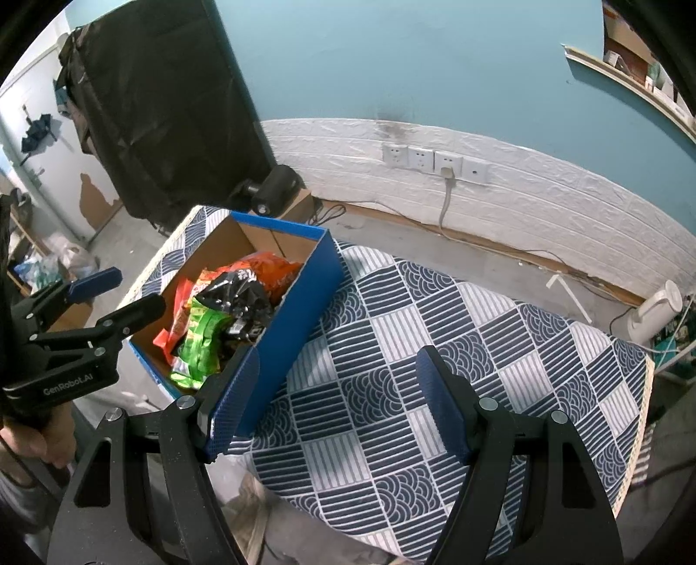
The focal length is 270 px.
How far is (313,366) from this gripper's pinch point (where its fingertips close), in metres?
0.254

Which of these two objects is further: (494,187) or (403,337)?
(494,187)

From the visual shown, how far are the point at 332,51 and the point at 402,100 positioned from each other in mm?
253

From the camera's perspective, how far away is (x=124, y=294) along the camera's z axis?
46.49 inches

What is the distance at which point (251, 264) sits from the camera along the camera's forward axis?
318 mm

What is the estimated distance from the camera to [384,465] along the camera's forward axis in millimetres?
284

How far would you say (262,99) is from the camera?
2.671 feet

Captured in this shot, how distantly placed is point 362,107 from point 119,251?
6.012 feet

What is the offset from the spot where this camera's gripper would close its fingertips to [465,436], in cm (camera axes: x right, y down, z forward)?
(3.8, 1.1, -6.5)

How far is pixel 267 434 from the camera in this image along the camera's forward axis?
1.032 ft

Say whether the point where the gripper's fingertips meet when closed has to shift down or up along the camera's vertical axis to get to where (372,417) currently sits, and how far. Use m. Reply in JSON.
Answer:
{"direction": "down", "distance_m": 0.147}

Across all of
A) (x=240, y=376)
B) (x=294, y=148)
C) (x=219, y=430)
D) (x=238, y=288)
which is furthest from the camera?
(x=294, y=148)

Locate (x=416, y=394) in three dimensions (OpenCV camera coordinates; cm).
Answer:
(10.9, 15.6, 33.6)

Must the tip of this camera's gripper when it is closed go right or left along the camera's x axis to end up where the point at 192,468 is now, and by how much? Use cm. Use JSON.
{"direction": "left", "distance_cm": 4.0}

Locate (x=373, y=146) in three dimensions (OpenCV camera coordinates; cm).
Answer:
(12.1, -44.2, 79.7)

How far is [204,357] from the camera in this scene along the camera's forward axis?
12.39 inches

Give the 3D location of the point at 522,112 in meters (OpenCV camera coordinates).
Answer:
(0.464, -0.424, 0.451)

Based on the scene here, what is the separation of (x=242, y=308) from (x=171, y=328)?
0.183 metres

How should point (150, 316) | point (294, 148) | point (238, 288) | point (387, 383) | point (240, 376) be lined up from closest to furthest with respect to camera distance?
point (240, 376) < point (150, 316) < point (238, 288) < point (387, 383) < point (294, 148)

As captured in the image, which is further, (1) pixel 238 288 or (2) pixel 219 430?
(1) pixel 238 288

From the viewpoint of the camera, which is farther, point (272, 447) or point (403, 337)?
point (403, 337)

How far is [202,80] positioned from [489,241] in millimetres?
1144

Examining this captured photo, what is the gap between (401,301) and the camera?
0.407 meters

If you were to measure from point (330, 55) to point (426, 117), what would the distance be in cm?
33.7

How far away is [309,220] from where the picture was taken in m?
1.131

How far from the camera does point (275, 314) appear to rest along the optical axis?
306 mm

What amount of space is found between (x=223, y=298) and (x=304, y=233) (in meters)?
0.163
